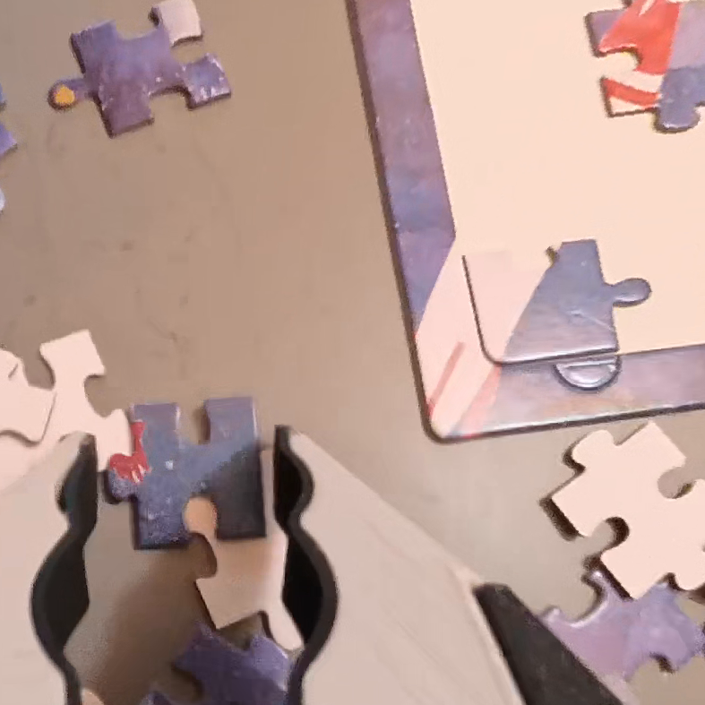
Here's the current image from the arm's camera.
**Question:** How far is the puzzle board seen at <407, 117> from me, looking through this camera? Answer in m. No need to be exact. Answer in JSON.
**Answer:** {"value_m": 0.20}

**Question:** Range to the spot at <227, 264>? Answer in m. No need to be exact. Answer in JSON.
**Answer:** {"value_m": 0.17}

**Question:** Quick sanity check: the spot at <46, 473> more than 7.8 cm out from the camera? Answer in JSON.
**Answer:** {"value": true}

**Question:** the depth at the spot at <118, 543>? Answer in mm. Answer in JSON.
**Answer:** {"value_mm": 145}

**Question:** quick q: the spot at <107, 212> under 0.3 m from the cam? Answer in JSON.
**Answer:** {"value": true}

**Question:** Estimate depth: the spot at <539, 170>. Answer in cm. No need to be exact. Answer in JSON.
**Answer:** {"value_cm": 20}

